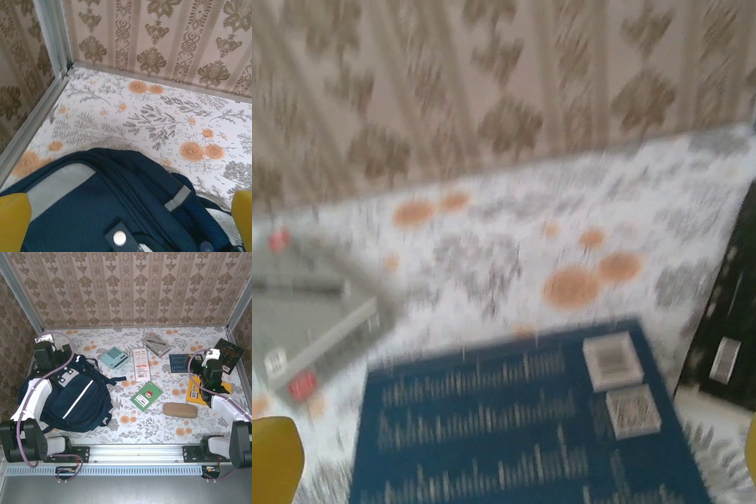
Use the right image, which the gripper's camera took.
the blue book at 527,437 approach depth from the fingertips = 11.4 cm
